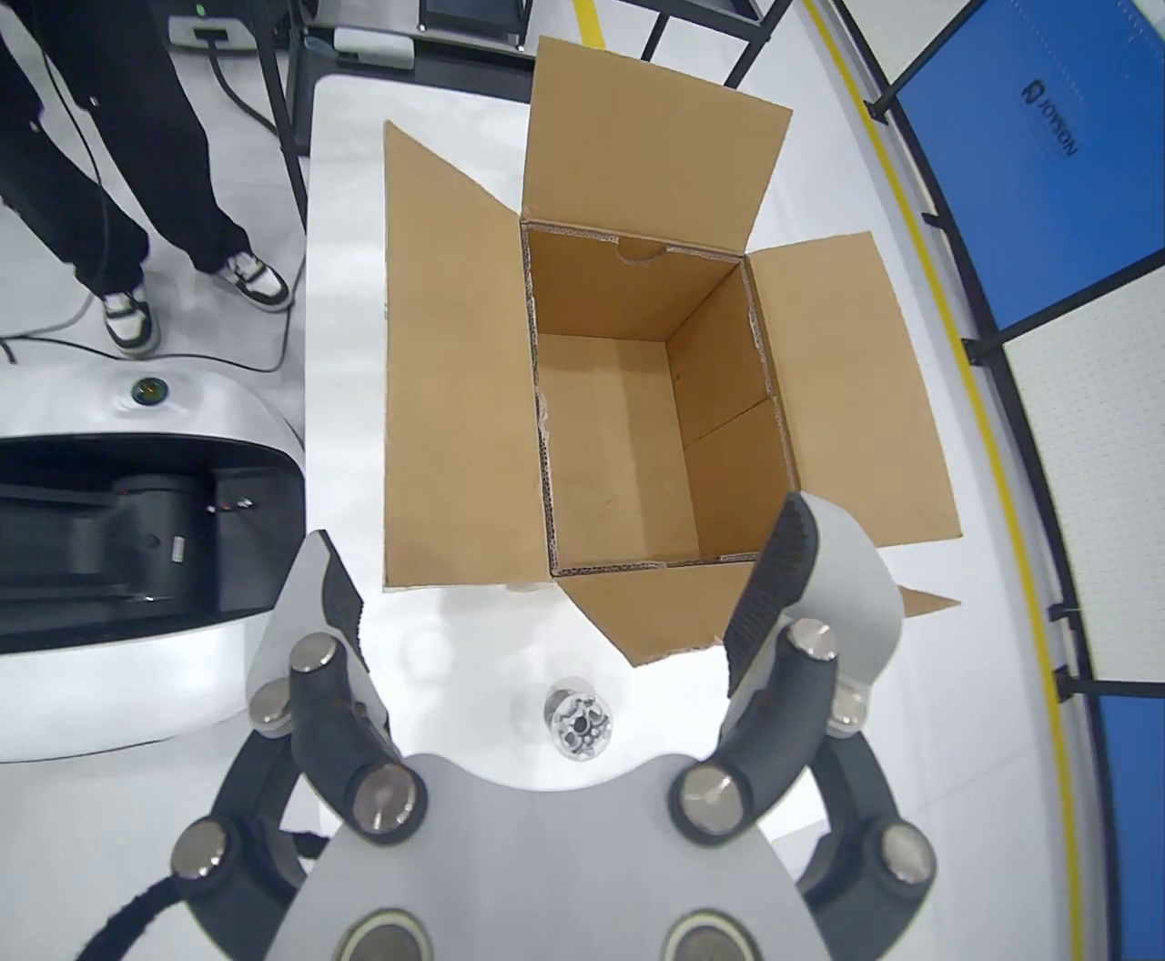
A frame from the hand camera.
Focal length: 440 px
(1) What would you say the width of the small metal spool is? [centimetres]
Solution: 6.0 cm
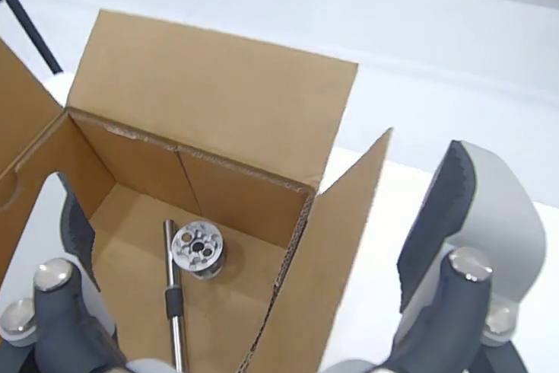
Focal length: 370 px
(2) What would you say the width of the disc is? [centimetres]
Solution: 6.4 cm
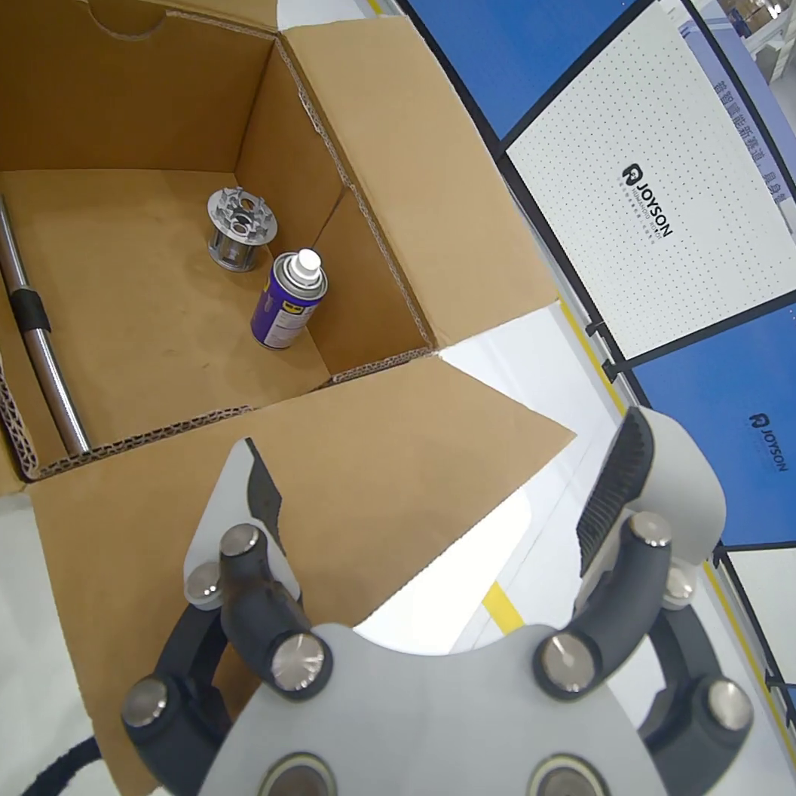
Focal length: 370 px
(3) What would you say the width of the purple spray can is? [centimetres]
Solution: 4.3 cm
